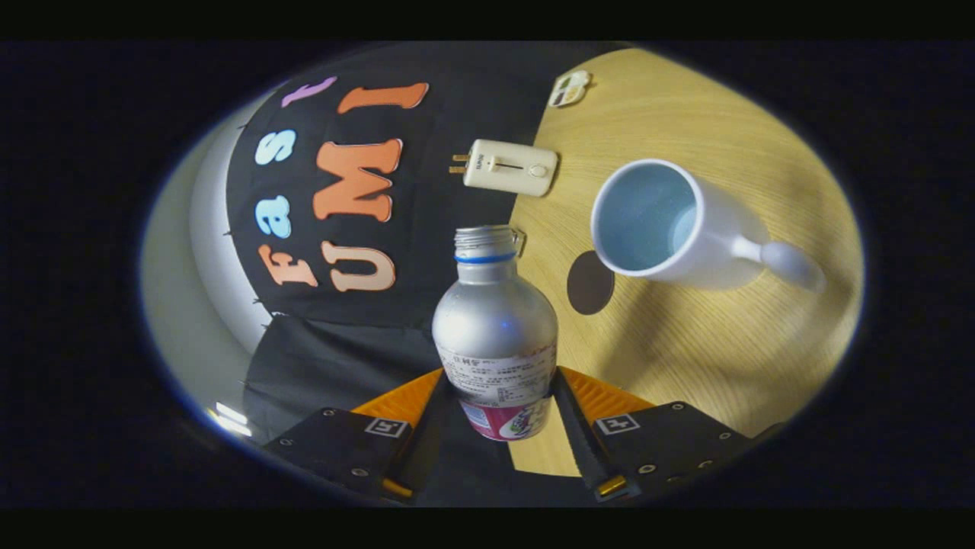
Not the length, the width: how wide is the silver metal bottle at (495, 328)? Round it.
approx. 6 centimetres

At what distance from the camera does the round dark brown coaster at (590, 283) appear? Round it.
approx. 31 centimetres

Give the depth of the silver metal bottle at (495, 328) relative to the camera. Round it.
approx. 10 centimetres

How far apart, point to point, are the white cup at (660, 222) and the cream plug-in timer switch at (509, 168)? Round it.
approx. 32 centimetres

